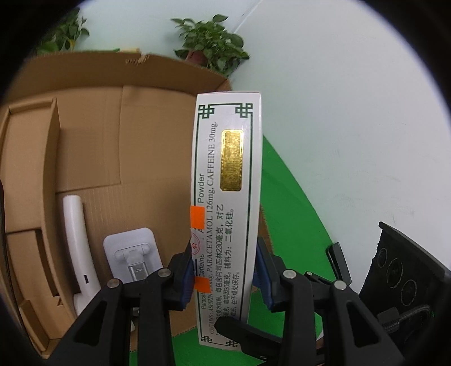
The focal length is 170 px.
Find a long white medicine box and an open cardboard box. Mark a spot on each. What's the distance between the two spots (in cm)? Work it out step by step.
Long white medicine box: pixel (225, 174), depth ≈ 8.7 cm
Open cardboard box: pixel (93, 135), depth ≈ 18.2 cm
Difference in the image plane ≈ 20.2 cm
Depth difference = 18.2 − 8.7 = 9.5 cm
Total distance = √(difference in the image plane² + depth difference²) = √(20.2² + 9.5²) = 22.3 cm
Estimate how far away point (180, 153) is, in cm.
27.0
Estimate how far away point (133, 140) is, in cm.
22.1
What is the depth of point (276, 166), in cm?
59.2
